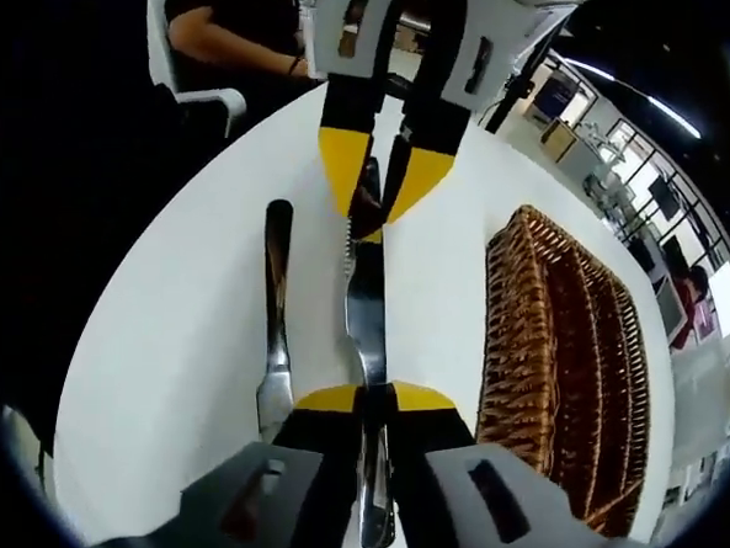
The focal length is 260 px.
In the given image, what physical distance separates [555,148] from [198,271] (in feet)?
16.888

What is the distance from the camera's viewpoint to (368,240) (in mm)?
136

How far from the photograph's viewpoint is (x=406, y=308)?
0.528ft

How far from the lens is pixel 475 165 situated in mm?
312

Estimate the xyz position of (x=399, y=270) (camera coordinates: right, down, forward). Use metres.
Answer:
(0.023, -0.003, 0.174)

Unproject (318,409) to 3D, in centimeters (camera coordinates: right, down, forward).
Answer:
(-1.7, 5.0, 8.5)

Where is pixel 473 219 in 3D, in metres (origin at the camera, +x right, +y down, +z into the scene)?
(0.108, -0.054, 0.239)

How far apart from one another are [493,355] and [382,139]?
0.242 meters

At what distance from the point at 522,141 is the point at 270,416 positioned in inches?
179.49

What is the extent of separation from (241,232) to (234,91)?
438 mm

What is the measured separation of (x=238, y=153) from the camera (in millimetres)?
189

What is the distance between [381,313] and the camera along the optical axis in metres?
0.125

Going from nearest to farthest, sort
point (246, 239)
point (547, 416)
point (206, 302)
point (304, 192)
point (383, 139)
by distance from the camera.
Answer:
point (547, 416) → point (206, 302) → point (246, 239) → point (304, 192) → point (383, 139)

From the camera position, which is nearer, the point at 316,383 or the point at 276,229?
the point at 316,383

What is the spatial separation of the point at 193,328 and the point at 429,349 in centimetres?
13.5

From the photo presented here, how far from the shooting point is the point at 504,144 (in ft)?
1.367

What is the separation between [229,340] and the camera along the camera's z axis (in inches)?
4.54

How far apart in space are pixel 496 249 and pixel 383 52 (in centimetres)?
17.9

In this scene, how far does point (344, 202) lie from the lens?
4.78 inches

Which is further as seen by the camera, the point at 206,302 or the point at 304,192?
the point at 304,192

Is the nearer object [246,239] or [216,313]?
[216,313]

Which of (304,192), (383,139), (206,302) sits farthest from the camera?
(383,139)

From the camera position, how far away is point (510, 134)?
309.8 cm
